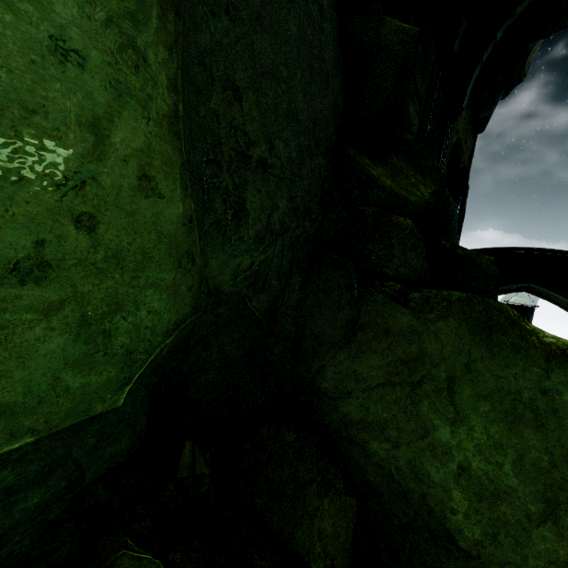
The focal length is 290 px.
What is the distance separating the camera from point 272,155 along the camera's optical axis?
10.8 feet

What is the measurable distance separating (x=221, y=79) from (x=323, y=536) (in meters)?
4.25

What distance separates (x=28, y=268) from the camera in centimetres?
126

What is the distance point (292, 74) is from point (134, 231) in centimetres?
288

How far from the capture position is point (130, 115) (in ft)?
4.45

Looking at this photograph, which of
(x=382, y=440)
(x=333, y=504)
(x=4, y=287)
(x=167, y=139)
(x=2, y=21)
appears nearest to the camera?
(x=2, y=21)

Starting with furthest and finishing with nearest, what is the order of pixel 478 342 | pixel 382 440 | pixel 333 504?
pixel 478 342, pixel 382 440, pixel 333 504

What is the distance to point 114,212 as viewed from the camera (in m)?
1.44

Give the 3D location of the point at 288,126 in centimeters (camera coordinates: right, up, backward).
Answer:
(5, 184, -344)

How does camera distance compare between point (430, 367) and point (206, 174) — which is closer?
point (206, 174)

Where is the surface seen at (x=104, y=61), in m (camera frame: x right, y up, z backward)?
(-0.75, 0.93, -1.22)

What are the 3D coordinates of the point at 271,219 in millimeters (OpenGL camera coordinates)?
(-151, 744, -3396)

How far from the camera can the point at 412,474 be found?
2.92m

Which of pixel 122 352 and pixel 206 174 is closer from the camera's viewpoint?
pixel 122 352

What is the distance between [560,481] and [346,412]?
200cm

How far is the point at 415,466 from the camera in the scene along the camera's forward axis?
115 inches

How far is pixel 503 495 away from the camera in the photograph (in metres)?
2.74

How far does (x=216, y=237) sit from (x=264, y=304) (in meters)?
1.03

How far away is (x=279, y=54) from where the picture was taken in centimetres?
313

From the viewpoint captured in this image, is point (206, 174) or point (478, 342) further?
point (478, 342)

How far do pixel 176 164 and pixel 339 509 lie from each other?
3.30m

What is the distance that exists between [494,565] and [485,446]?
3.17 feet

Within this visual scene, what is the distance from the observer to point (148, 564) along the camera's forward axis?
2.03m
